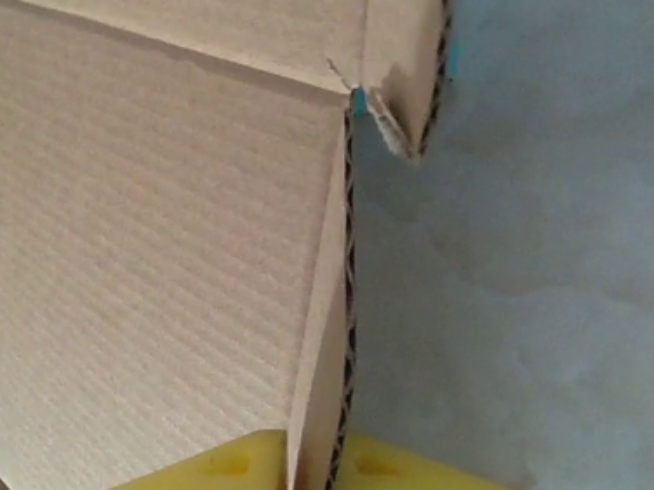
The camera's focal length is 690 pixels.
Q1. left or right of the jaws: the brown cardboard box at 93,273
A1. Horizontally, the brown cardboard box at 93,273 is offset from the gripper to the left.

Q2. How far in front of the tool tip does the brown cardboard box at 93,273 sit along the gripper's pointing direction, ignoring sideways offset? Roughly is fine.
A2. The axial distance from the jaws to the brown cardboard box at 93,273 is 0.07 metres.

